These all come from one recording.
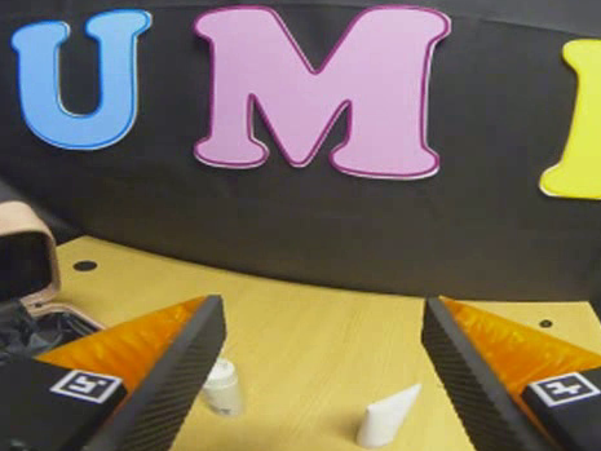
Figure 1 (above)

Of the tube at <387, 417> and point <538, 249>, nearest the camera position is the tube at <387, 417>.
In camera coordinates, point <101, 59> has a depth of 22.9 inches.
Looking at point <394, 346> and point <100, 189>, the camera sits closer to point <394, 346>.
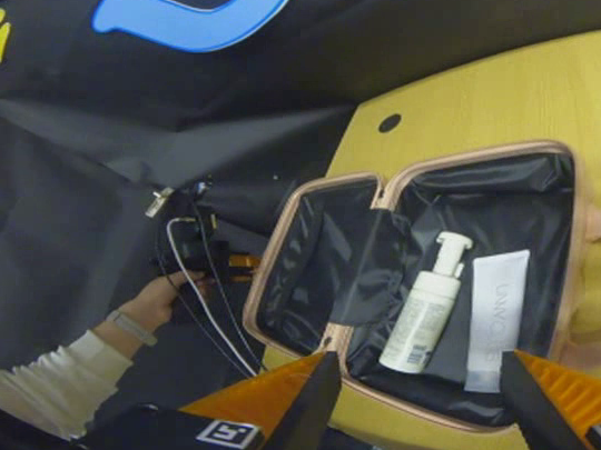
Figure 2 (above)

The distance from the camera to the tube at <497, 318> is 10.0 inches.
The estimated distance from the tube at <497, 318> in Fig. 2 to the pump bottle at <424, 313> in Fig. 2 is 2.8 inches.
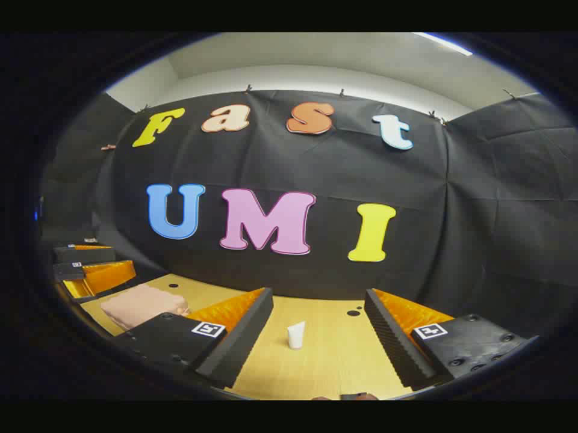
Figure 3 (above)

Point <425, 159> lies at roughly 24.8 inches from the camera.
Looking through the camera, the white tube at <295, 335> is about 15.1 inches away.
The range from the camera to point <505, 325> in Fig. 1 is 4.7 inches.
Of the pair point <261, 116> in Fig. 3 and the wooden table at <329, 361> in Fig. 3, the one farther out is point <261, 116> in Fig. 3.
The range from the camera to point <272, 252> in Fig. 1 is 27.0 inches.
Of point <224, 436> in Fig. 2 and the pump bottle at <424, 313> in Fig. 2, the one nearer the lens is point <224, 436> in Fig. 2.
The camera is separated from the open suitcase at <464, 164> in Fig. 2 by 12.0 inches.
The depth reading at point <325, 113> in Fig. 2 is 26.7 inches.
